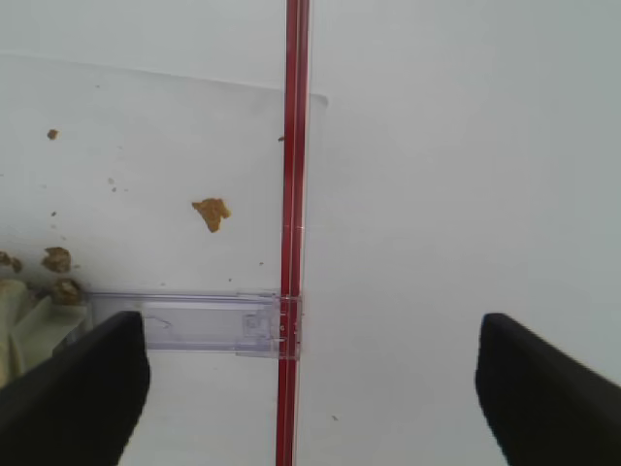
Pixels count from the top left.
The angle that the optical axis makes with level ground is 71 deg.
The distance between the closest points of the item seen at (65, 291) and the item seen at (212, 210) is 3.0 inches.
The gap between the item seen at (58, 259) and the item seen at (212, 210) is 2.8 inches.
